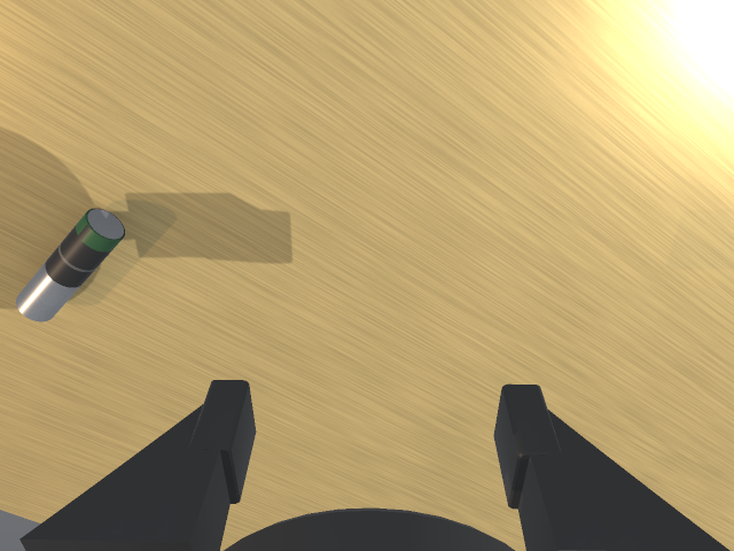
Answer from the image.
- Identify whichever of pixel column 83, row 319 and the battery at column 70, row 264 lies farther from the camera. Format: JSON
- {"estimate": "pixel column 83, row 319"}
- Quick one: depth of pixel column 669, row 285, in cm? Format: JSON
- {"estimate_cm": 22.6}
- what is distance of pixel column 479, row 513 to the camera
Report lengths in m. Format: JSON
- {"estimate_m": 0.309}
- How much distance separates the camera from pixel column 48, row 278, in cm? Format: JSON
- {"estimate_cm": 20.7}
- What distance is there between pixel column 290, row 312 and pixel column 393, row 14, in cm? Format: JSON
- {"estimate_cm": 11.6}
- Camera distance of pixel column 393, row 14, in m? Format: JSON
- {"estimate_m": 0.171}
